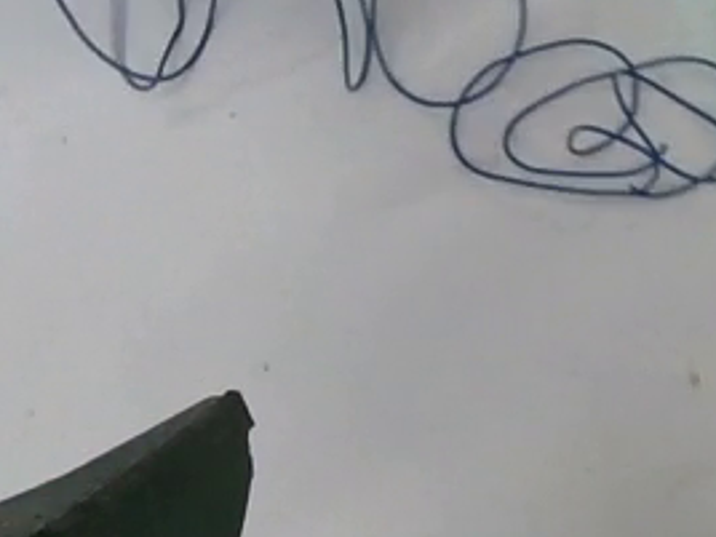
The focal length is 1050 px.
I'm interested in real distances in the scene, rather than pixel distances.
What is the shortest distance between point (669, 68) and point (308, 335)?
0.535ft

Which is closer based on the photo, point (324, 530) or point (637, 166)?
point (324, 530)

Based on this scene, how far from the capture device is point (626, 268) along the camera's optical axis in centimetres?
35.2

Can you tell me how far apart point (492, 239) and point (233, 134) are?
10.1 cm

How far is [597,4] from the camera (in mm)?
389

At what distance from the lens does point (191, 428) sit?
0.434ft

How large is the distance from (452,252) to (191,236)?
0.297ft

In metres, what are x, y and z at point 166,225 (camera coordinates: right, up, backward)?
(-0.064, 0.014, -0.381)

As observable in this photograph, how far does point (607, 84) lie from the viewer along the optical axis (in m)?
0.377

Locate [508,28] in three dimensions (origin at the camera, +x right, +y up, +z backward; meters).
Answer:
(0.057, 0.090, -0.391)

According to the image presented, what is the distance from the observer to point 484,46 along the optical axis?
38.9 cm

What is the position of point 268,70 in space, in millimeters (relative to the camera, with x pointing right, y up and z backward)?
(-31, 72, -397)

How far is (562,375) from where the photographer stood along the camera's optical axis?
342 millimetres

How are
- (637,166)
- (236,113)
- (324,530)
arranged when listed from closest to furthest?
(324,530)
(637,166)
(236,113)

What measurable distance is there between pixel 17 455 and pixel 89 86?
0.440 ft

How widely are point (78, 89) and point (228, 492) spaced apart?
0.948ft

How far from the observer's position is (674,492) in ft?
1.061

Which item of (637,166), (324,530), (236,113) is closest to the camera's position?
(324,530)

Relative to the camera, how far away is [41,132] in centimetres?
40.0

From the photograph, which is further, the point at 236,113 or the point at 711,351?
the point at 236,113

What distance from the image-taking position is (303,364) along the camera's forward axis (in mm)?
357

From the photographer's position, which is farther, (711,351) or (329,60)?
(329,60)
